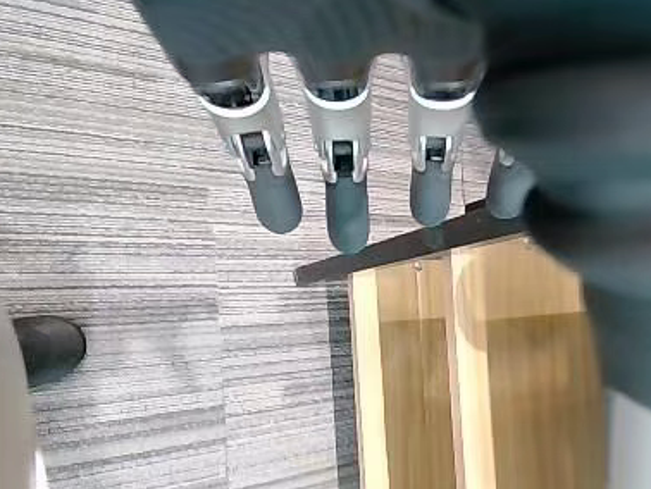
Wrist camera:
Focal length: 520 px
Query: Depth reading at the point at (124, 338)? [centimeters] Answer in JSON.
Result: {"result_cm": 55.9}
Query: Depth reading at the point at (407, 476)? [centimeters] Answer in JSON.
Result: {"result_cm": 56.2}
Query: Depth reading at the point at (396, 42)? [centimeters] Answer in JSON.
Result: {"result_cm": 7.6}
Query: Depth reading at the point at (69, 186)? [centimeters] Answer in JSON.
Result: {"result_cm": 56.3}
